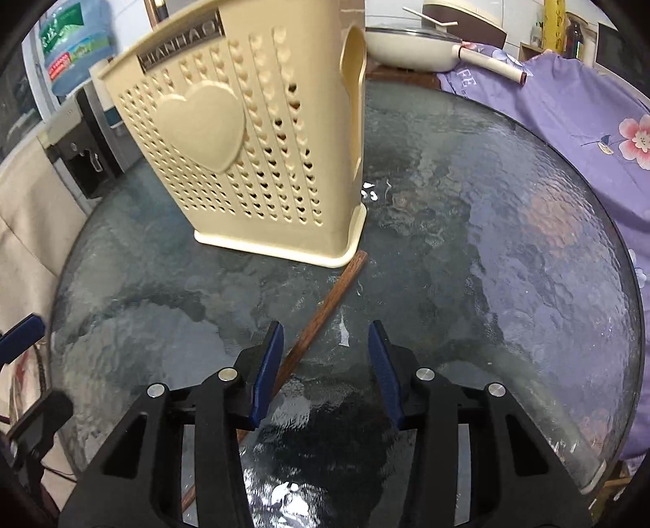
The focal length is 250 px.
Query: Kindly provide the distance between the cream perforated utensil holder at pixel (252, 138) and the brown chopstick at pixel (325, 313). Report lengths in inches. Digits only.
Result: 3.8
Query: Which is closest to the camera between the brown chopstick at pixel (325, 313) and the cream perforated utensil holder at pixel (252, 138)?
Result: cream perforated utensil holder
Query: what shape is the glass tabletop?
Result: The glass tabletop is round.
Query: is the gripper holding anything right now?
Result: No, the jaws are open with nothing gripped between them.
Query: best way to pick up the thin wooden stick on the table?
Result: pinch gently across its narrow width
